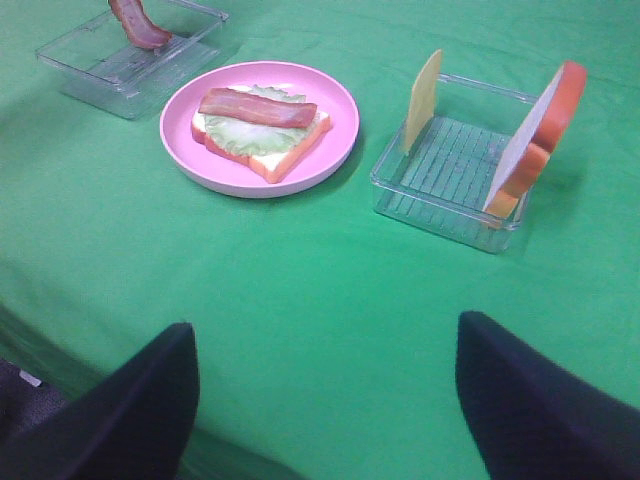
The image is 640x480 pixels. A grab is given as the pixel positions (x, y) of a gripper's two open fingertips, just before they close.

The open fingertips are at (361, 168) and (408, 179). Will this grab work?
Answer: Yes

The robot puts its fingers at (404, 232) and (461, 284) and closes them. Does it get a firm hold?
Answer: No

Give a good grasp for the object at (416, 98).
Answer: [[533, 92], [584, 98]]

